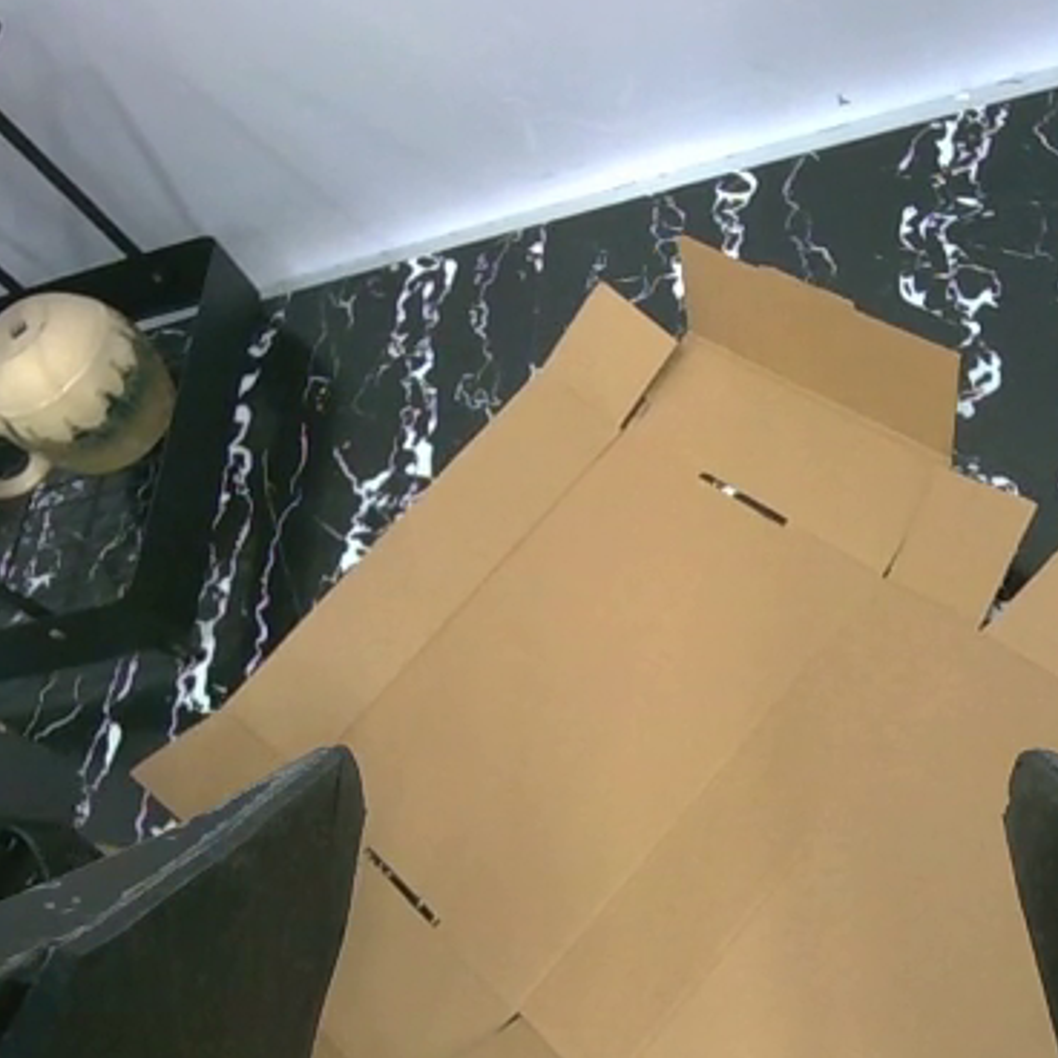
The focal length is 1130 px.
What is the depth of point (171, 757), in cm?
56.2
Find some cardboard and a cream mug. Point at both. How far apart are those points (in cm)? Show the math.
Cardboard: pixel (677, 705), depth ≈ 53.5 cm
Cream mug: pixel (79, 389), depth ≈ 65.5 cm
Offset across the image ≈ 39.4 cm
Depth offset = 65.5 - 53.5 = 12.0 cm
Distance = sqrt(offset across the image^2 + depth offset^2) = sqrt(39.4^2 + 12.0^2) = 41.2 cm
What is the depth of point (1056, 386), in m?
0.555
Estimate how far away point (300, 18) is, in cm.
64.6
